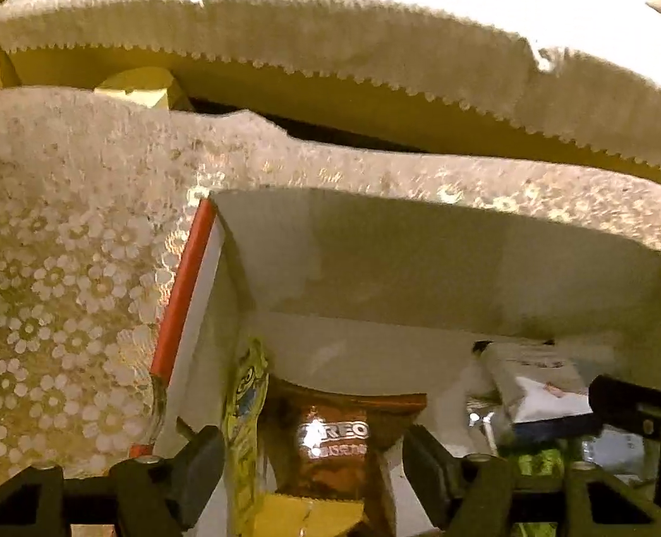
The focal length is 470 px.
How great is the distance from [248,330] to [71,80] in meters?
1.034

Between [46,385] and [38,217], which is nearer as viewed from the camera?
[46,385]

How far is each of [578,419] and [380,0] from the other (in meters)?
0.732

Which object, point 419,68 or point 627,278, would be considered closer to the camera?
point 627,278

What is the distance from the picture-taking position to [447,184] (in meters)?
0.366

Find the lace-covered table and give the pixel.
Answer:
(67, 231)

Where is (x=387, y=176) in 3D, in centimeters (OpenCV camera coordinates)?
(4.5, -7.3, 36.8)

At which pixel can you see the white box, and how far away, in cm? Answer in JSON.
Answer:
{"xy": [383, 263], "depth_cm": 24.7}

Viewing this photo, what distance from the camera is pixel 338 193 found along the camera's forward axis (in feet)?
0.701

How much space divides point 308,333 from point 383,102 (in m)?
0.689

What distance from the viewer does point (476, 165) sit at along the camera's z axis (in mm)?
381

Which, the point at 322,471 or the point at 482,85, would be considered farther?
the point at 482,85

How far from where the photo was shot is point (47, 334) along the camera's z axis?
0.290 metres

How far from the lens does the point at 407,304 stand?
272 millimetres

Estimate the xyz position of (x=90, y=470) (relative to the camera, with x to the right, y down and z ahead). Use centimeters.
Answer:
(-14.5, 11.9, 23.9)

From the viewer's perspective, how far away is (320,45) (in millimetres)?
802

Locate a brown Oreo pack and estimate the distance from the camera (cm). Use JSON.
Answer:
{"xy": [339, 440], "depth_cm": 20.7}

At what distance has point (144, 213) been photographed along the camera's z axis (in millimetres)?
349

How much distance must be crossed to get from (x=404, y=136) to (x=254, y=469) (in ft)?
2.661

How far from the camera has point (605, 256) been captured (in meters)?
0.216
